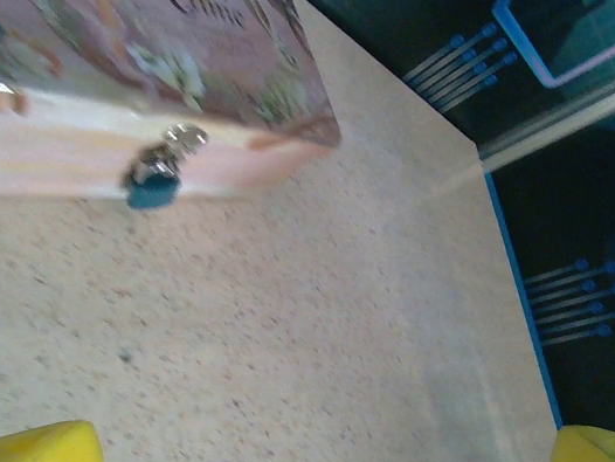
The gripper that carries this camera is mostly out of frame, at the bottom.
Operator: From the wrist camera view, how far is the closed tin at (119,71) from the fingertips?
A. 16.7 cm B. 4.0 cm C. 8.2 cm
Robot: A
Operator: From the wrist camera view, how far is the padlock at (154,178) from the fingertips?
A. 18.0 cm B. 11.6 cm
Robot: A
